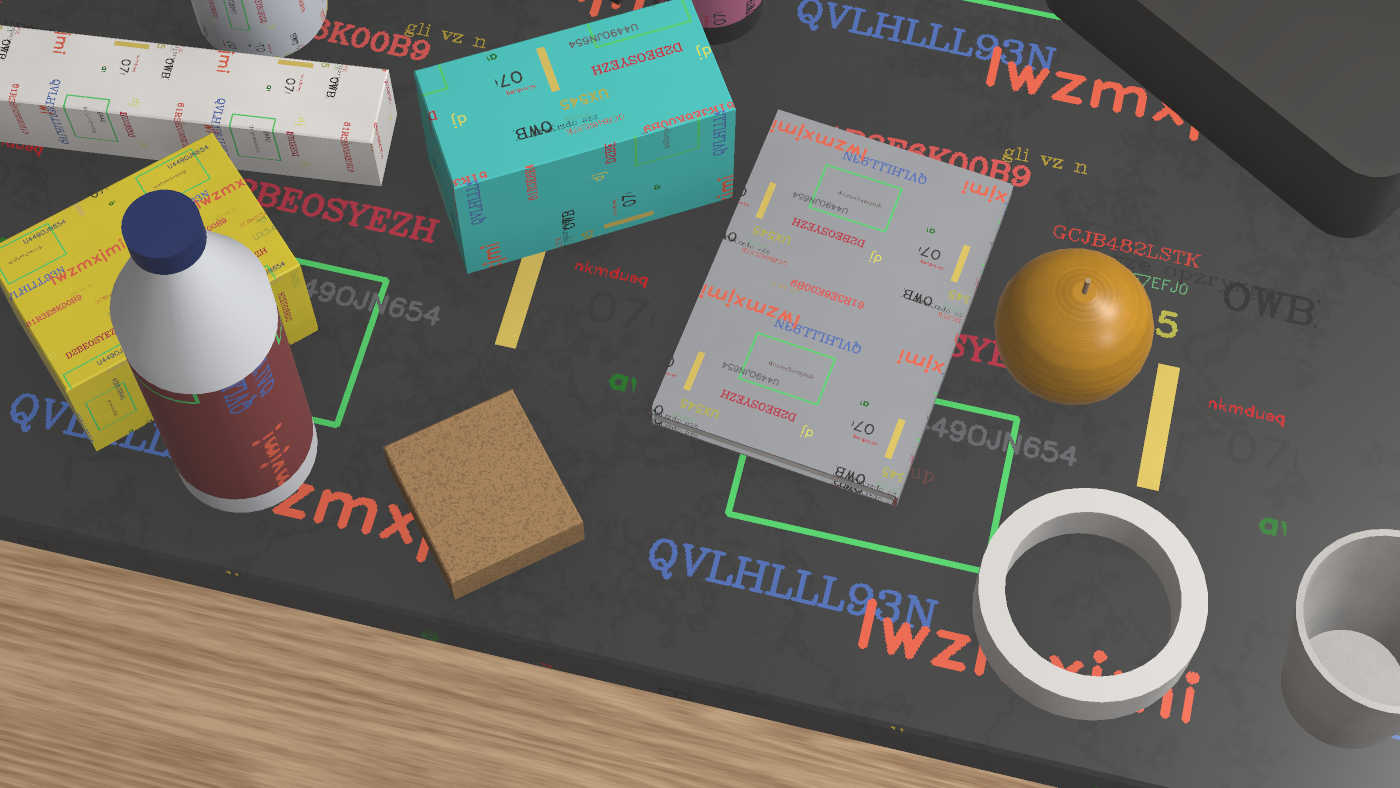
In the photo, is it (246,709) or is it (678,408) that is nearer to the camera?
(678,408)

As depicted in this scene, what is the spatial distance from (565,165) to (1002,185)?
0.702 feet

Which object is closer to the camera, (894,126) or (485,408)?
(485,408)

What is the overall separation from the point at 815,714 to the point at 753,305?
0.637ft

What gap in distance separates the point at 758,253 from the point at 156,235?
318 mm

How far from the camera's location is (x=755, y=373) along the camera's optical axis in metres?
1.108

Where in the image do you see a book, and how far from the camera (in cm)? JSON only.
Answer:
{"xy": [833, 307], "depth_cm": 112.3}

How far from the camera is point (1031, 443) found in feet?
3.626

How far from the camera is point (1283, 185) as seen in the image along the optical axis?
1154 millimetres

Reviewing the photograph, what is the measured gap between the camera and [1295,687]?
3.347 ft

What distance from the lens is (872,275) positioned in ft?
3.709

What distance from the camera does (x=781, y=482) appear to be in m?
1.096

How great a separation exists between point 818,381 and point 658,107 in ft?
0.470

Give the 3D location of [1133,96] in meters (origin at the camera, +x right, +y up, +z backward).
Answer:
(0.212, 0.145, -1.188)

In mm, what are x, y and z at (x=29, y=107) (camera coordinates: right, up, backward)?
(-314, 134, -1139)

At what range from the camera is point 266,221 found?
3.549 ft

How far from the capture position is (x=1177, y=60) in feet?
3.784

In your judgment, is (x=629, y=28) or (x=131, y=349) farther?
(x=629, y=28)
